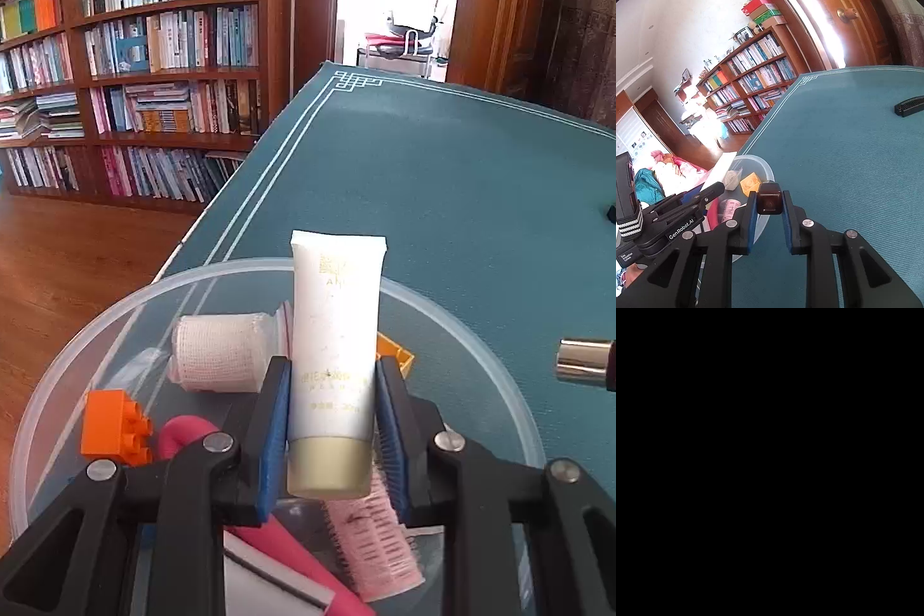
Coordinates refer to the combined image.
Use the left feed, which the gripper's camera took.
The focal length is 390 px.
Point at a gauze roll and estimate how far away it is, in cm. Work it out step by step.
Position in the image: (219, 353)
Edges: (228, 314), (228, 392)
Size in the image = 392 - 314 = 78 px
Actual size ≈ 3.5 cm
Distance = focal length · actual size / size in the image = 390 · 3.5 / 78 = 17.5 cm
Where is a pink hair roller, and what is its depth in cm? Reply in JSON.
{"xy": [378, 546], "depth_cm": 11.3}
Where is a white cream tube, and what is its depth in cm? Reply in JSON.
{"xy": [337, 337], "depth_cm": 11.5}
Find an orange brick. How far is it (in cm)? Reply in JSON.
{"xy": [114, 428], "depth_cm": 13.0}
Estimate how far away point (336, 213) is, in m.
0.295
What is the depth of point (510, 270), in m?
0.259
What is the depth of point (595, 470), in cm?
15.2
